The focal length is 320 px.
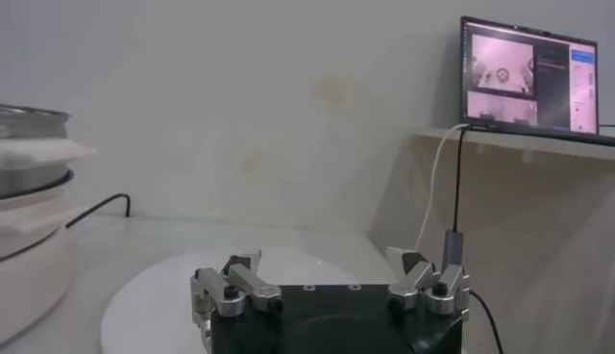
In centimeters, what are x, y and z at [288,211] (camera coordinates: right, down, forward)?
(-4.9, 6.5, 73.3)

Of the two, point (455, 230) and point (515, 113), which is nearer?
point (455, 230)

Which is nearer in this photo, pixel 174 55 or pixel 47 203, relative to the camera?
pixel 47 203

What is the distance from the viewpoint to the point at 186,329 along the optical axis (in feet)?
1.138

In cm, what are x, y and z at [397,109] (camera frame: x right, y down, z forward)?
(20.3, -17.1, 73.4)

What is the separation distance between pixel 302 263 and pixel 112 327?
0.285 m

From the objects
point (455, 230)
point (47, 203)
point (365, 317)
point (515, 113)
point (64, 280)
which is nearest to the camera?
point (365, 317)

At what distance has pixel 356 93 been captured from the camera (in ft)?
2.348

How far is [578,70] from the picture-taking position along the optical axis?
76.9cm

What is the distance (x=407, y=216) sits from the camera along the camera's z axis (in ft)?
2.558

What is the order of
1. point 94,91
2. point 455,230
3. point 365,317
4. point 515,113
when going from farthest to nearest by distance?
point 515,113
point 94,91
point 455,230
point 365,317

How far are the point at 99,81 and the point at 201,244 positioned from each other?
1.264 ft

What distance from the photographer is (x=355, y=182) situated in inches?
29.41

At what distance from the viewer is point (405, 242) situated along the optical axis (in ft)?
2.588

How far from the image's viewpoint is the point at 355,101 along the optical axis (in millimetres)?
718

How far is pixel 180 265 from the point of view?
45.5 cm

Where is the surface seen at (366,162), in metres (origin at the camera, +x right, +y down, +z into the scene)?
(0.133, -0.049, 0.743)

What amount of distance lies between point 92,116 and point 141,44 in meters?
0.176

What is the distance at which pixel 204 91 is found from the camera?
663 millimetres

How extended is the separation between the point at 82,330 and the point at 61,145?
19.7 cm

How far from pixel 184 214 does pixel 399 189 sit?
1.636 feet

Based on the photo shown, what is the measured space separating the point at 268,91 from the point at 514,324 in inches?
34.00
